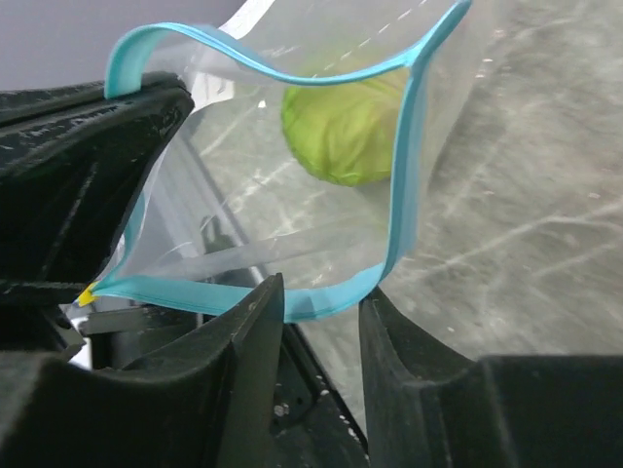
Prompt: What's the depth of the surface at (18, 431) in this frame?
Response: 3.5 centimeters

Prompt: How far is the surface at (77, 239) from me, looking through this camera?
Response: 14.9 centimeters

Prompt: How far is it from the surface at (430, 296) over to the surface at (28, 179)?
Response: 25.5 centimeters

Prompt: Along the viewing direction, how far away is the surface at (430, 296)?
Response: 30.6 centimeters

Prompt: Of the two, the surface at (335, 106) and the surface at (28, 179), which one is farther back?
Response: the surface at (335, 106)

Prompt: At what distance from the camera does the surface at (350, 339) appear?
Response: 35.0 centimeters

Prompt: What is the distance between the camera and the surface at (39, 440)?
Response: 3.7 centimeters

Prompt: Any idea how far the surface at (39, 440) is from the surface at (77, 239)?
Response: 12.6 centimeters

